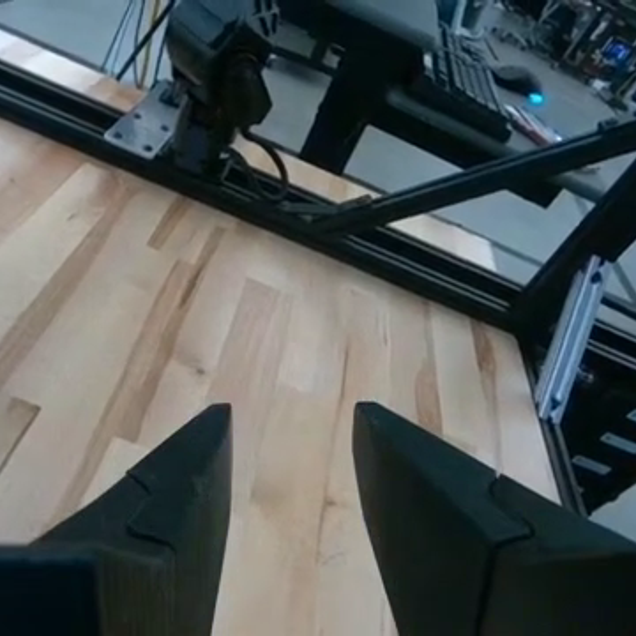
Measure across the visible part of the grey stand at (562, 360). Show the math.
Physical span ≈ 15.3 cm
Opposite edges: (542, 421), (596, 259)
Span in the image = √((596 - 542)² + (421 - 259)²) = 171 px
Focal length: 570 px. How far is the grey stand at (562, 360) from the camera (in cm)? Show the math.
Depth = focal length × physical span / span in the image = 570 × 15.3 / 171 = 51.0 cm
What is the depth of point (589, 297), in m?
0.51
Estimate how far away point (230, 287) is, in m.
0.47
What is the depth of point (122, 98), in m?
0.62
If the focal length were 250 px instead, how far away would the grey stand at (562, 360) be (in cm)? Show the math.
Depth = focal length × physical span / span in the image = 250 × 15.3 / 171 = 22.4 cm
